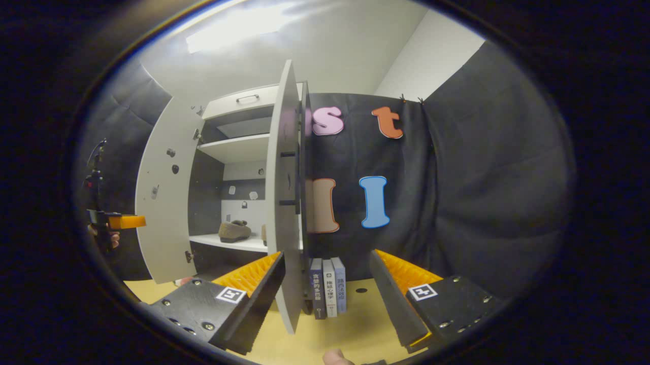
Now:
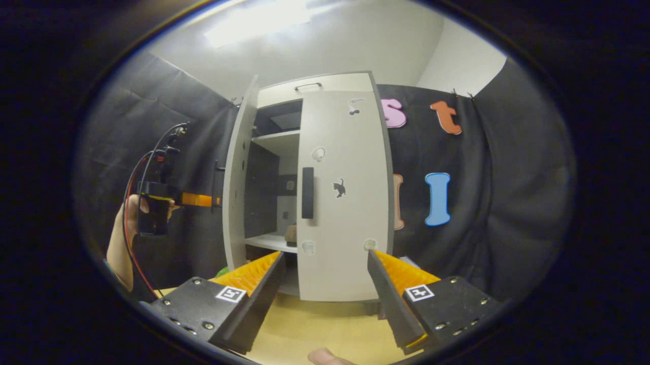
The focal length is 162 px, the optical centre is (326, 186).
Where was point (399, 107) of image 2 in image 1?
[338, 115]
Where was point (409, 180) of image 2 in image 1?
[341, 184]
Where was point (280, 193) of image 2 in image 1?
[224, 197]
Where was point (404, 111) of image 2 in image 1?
[343, 118]
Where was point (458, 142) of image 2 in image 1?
[398, 146]
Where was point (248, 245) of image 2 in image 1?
[192, 242]
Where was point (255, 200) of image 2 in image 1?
[198, 202]
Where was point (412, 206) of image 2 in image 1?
[346, 209]
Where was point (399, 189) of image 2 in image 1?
[332, 193]
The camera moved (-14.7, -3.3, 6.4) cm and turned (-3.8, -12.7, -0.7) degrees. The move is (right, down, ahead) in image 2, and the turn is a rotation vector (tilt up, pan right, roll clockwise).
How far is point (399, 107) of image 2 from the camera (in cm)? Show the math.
Same point in image 1: (338, 115)
Lens distortion: too large to triangulate
Depth ≈ 78.7 cm
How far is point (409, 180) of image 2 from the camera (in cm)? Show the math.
Same point in image 1: (341, 184)
Lens distortion: too large to triangulate
Depth ≈ 74.9 cm
